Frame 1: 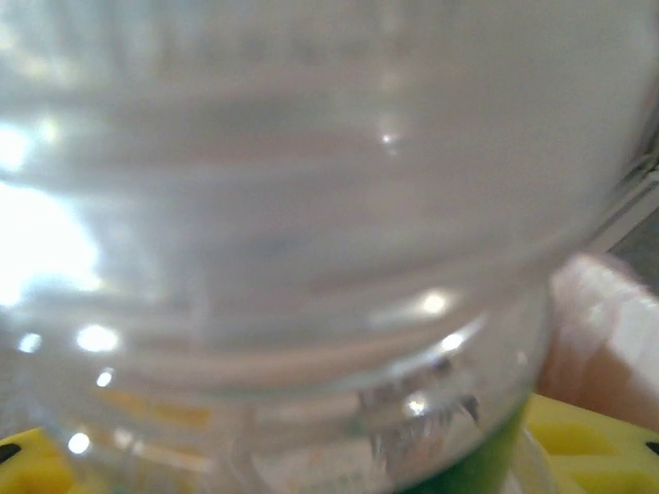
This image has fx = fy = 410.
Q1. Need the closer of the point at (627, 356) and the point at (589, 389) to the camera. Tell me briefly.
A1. The point at (627, 356) is nearer.

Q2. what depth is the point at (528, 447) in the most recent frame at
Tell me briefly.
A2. I'd say 6.1cm.

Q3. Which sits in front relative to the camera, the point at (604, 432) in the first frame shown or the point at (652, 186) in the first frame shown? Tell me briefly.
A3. The closer one is the point at (604, 432) in the first frame shown.

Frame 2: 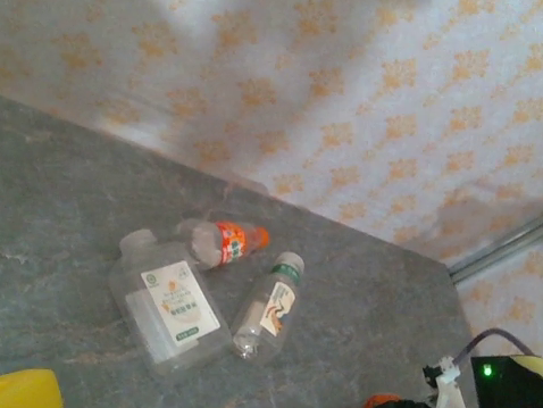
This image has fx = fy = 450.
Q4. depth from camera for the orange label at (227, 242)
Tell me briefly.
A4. 56.2cm from the camera.

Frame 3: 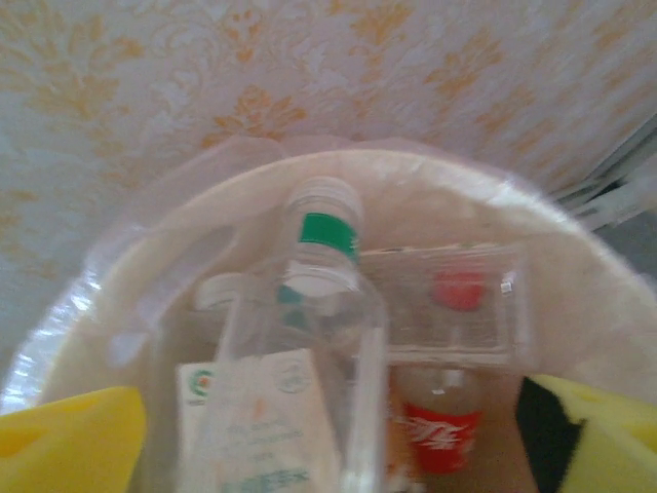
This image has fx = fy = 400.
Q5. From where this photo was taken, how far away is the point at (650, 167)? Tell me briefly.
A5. I'd estimate 56.8cm.

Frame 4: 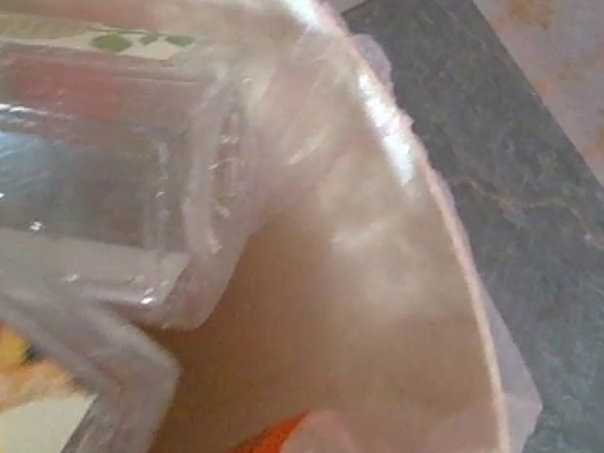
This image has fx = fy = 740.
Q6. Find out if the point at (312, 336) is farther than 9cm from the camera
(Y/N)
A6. Y

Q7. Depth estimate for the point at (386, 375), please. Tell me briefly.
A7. Maybe 19.3cm.

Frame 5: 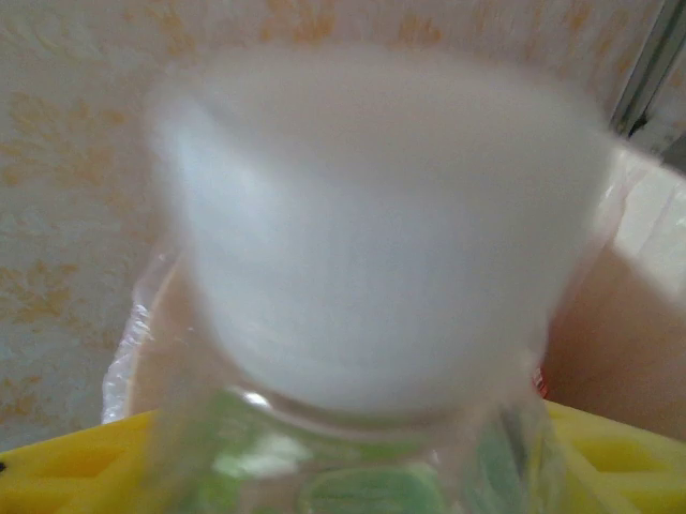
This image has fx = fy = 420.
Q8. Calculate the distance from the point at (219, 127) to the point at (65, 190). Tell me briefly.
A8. Around 8.4cm.

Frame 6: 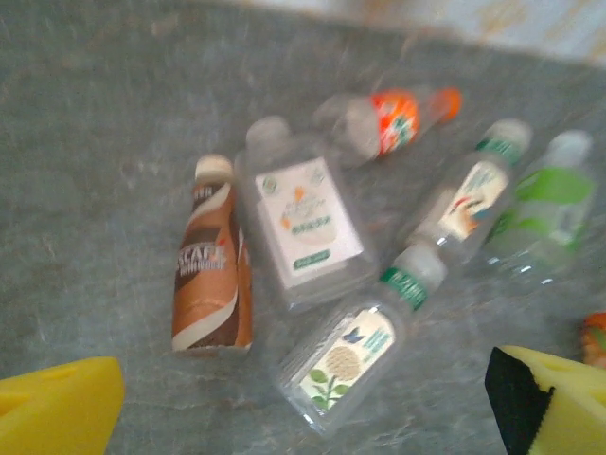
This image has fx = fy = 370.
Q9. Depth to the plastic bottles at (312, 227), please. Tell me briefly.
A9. Its depth is about 29.3cm.

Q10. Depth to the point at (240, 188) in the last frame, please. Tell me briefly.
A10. Maybe 30.1cm.

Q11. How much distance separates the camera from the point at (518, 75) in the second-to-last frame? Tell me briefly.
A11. Its depth is about 39.6cm.

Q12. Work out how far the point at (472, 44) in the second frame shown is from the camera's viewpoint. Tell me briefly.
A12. Roughly 56.4cm.

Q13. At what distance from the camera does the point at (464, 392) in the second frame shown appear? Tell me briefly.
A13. That's 76.0cm.

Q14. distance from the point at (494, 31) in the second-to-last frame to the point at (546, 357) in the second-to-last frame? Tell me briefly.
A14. roughly 25.7cm

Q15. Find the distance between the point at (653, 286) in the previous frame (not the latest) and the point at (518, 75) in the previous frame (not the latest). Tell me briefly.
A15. Approximately 26.7cm.

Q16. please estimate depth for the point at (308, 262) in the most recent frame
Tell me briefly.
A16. Roughly 28.3cm from the viewpoint.

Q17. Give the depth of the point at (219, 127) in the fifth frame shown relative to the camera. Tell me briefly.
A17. 23.1cm.

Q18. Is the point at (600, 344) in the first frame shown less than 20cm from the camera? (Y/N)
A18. N

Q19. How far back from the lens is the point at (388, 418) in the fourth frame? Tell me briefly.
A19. Its depth is about 18.9cm.

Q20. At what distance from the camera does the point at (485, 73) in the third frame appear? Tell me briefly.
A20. The point at (485, 73) in the third frame sits about 27.0cm away.

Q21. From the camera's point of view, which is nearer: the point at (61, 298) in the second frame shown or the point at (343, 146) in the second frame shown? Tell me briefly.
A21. Going with the point at (61, 298) in the second frame shown.

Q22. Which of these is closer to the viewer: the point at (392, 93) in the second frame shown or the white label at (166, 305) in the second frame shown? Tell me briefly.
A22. The white label at (166, 305) in the second frame shown, by the look of it.

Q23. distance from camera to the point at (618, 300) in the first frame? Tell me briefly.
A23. Roughly 21.4cm from the viewpoint.

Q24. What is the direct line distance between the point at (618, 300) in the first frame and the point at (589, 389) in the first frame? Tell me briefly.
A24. roughly 7.6cm

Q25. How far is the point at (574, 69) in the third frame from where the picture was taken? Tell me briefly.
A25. 31.9cm from the camera.

